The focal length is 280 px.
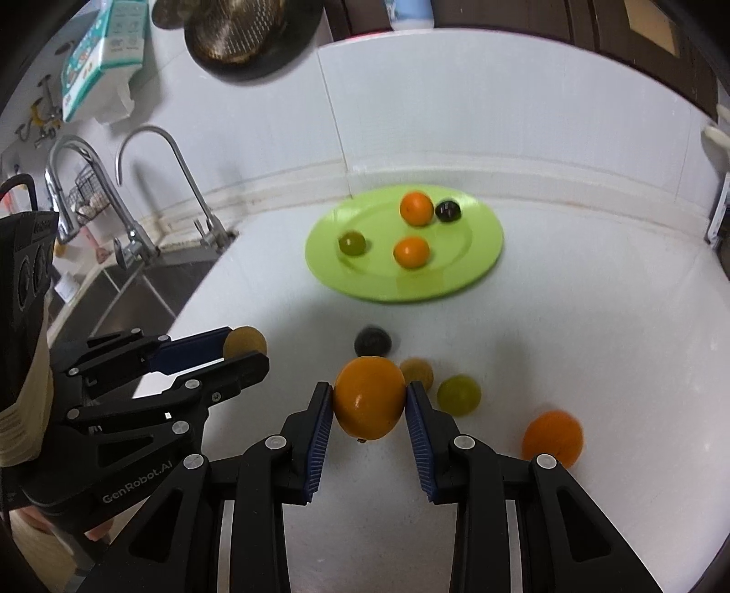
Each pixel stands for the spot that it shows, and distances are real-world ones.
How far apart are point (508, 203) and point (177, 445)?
1.374 ft

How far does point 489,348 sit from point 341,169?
33.5 cm

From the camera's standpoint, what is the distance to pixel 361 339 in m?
0.206

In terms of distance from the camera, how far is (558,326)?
20.0 centimetres

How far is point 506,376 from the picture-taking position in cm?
18.4

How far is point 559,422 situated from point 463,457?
0.098 meters

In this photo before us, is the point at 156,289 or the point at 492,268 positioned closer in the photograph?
the point at 492,268

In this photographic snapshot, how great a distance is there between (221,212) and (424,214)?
0.405 m

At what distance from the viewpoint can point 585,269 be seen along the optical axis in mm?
233

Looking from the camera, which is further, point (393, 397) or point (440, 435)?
point (393, 397)

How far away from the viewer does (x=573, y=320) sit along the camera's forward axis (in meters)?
0.200

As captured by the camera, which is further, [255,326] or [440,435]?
[255,326]

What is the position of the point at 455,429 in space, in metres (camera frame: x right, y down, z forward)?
(0.028, 0.038, 0.084)

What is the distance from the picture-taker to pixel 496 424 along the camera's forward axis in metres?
0.164

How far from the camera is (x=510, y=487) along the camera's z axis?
0.201 ft

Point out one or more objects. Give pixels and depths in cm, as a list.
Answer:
- larger orange [370,398]: 10.7 cm

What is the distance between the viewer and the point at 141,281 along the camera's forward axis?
0.496 m

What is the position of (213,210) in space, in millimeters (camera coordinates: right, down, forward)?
(-311, -205, 473)
